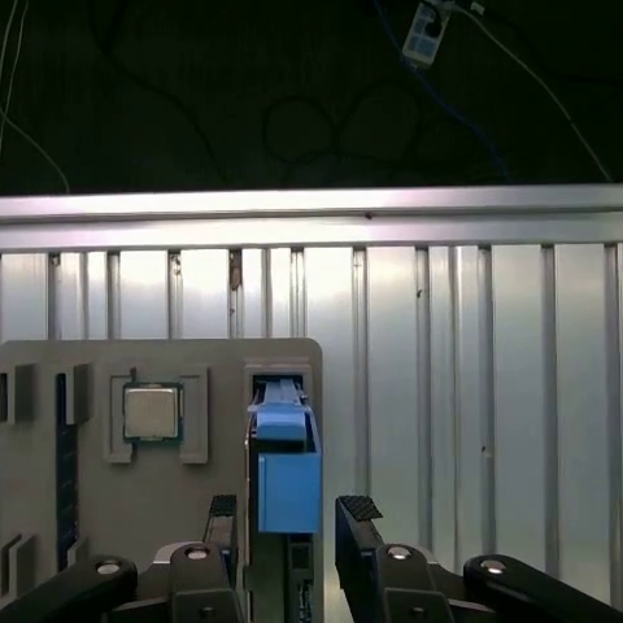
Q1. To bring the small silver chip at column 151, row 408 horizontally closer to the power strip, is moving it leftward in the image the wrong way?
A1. Yes.

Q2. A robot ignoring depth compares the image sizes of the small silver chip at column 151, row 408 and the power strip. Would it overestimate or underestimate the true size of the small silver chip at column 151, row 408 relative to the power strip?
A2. Overestimate.

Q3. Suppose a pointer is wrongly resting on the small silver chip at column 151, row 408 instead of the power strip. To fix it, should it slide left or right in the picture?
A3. Right.

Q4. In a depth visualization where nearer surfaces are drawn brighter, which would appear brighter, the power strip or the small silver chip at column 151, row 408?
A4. The small silver chip.

